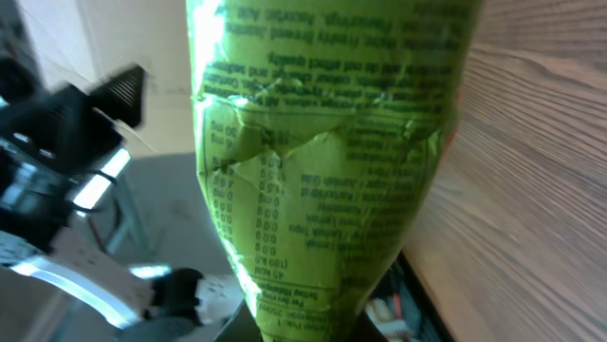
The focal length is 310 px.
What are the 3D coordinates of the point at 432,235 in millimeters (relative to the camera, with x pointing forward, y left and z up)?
(449, -194, -96)

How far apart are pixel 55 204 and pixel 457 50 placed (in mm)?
439

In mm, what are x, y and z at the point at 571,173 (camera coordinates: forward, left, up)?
(231, -206, -3)

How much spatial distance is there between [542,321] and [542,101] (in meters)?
0.190

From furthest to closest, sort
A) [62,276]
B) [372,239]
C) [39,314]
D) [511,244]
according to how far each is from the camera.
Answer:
[39,314] > [62,276] > [511,244] > [372,239]

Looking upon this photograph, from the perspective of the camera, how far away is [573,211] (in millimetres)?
232

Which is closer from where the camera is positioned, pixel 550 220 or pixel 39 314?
pixel 550 220

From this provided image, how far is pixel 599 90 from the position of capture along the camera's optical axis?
208mm

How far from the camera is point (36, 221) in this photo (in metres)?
0.350

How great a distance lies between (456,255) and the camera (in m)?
0.391

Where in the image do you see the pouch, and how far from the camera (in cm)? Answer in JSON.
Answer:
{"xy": [322, 162], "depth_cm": 5.3}

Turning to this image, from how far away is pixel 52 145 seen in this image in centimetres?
25.3

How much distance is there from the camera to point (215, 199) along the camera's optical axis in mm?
60

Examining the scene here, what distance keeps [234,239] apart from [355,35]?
43mm

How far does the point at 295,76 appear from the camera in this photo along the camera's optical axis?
1.96 inches

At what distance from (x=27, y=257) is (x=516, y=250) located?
54.3 cm

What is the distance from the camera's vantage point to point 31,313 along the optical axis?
200.9cm
